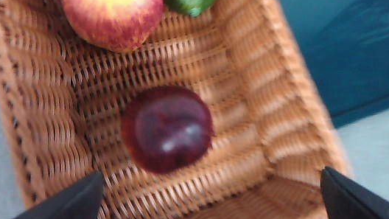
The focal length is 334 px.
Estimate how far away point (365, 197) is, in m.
0.096
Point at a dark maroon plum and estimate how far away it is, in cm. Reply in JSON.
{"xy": [166, 128], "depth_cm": 20.8}
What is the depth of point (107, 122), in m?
0.261
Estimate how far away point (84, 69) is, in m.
0.265
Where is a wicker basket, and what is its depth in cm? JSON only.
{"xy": [274, 141], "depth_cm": 26.4}
